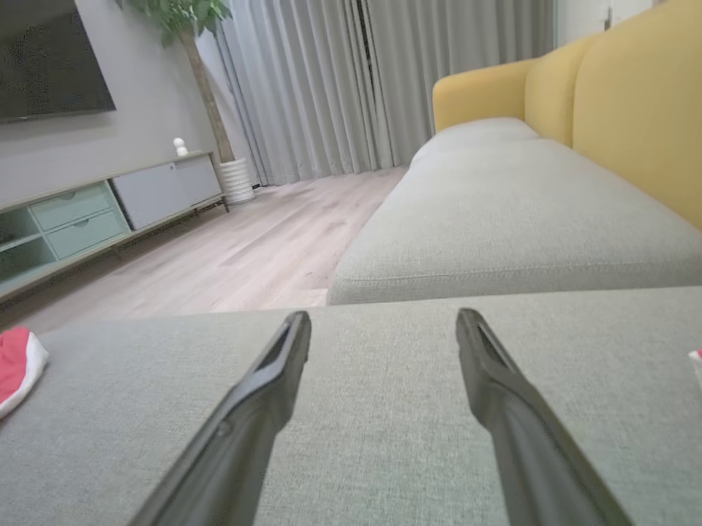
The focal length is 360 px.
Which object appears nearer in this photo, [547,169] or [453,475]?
[453,475]

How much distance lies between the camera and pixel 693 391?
0.598ft

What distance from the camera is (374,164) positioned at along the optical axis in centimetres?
366.5

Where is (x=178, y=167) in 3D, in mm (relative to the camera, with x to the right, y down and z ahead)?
(-1194, -656, 2637)

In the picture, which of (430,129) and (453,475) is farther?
(430,129)

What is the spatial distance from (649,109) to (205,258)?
6.376 ft

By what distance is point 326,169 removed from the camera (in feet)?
12.607

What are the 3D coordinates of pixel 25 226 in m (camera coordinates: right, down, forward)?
(-1.582, -0.175, 1.833)

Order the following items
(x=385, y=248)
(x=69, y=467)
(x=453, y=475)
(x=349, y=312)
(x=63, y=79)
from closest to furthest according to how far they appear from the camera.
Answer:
(x=453, y=475) < (x=69, y=467) < (x=349, y=312) < (x=385, y=248) < (x=63, y=79)

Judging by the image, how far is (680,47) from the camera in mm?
565

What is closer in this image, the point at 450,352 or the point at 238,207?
the point at 450,352

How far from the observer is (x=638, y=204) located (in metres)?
0.533

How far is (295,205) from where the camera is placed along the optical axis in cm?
280.8

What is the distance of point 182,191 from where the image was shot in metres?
2.652

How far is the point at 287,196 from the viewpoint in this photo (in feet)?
10.572

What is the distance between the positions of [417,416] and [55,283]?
2.704 m

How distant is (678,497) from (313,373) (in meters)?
0.222

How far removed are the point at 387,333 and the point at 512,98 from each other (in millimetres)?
2504

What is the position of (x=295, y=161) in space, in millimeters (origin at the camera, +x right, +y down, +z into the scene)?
(-568, -1046, 3897)

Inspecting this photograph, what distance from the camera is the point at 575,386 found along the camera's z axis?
205 mm

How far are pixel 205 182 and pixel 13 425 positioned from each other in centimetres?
279.8

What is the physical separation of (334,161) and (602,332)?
3.706 meters

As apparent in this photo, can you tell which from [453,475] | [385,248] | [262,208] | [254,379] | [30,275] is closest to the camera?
[254,379]
